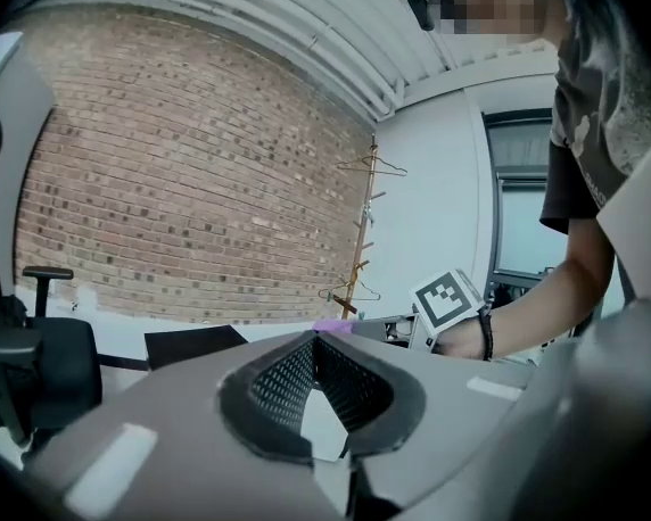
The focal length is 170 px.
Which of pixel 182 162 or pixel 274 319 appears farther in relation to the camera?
pixel 274 319

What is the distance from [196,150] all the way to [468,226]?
1.790 meters

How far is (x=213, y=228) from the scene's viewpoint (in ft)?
2.901

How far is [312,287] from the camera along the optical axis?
1.442 metres

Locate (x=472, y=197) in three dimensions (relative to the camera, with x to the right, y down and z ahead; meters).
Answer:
(1.047, -0.426, 0.964)

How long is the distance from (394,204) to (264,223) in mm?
1122

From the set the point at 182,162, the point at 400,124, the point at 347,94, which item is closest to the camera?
the point at 182,162

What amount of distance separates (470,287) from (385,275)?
132.5cm

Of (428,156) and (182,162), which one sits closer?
(182,162)

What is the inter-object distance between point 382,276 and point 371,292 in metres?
0.183

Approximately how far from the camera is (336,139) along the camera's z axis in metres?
1.343

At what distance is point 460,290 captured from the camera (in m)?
0.171

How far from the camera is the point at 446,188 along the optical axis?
110.7 centimetres

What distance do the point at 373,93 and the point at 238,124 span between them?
123.5 centimetres

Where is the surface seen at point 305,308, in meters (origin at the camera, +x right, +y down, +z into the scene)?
(-0.167, 0.412, 1.432)

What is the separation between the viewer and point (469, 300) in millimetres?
163

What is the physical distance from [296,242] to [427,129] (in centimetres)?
159.7

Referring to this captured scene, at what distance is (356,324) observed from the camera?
274 mm

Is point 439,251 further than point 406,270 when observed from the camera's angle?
No

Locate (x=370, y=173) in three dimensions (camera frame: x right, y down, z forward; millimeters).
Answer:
(262, -496, 901)

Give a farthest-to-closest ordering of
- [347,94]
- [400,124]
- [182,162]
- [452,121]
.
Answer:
[400,124]
[347,94]
[452,121]
[182,162]

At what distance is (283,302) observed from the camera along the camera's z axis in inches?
50.65

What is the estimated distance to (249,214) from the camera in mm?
1012
